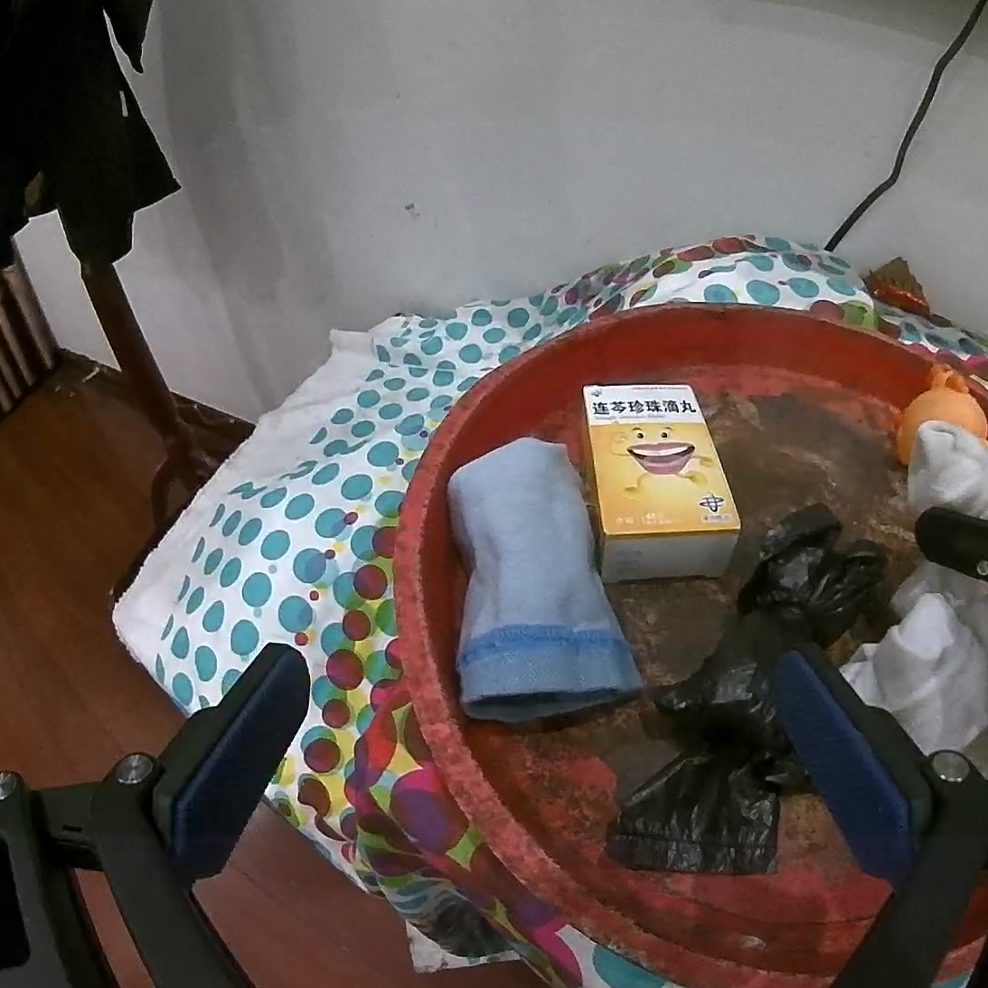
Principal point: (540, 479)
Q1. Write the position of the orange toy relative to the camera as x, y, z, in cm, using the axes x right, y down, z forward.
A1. (19.6, -4.3, 21.4)

